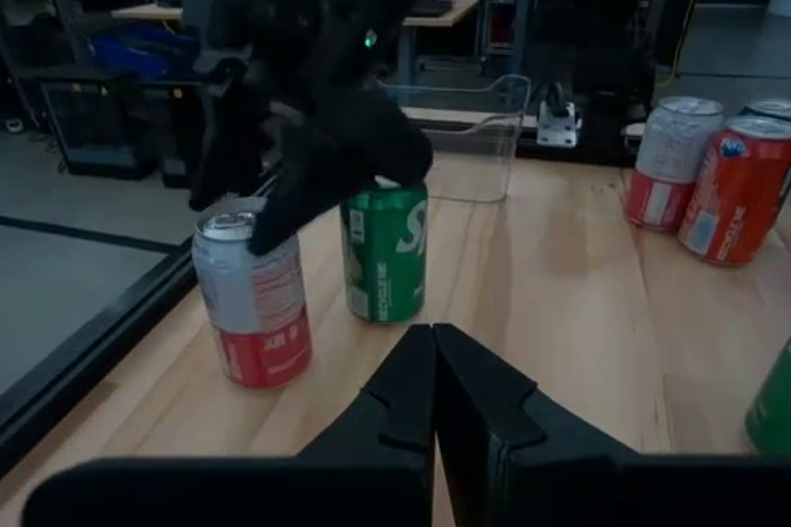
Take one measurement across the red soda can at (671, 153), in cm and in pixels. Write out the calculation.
Real span ≈ 12.8 cm
Endpoints: (642, 224), (695, 97)
Span in pixels = √((695 - 642)² + (224 - 97)²) = 138 px
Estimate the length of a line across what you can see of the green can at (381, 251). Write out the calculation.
Real span ≈ 6.0 cm
Endpoints: (343, 251), (424, 253)
Span in pixels = √((424 - 343)² + (253 - 251)²) = 81 px
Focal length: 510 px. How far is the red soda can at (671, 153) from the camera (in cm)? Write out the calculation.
Depth = focal length × real span / span in pixels = 510 × 12.8 / 138 = 47.3 cm
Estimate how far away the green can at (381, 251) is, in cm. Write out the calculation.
Depth = focal length × real span / span in pixels = 510 × 6.0 / 81 = 37.8 cm
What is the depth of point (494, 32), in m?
3.566
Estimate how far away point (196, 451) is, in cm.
31.4
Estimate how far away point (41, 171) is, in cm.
290.1
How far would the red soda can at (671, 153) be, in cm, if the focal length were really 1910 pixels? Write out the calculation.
Depth = focal length × real span / span in pixels = 1910 × 12.8 / 138 = 177.2 cm
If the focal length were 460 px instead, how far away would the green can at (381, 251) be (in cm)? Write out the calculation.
Depth = focal length × real span / span in pixels = 460 × 6.0 / 81 = 34.1 cm
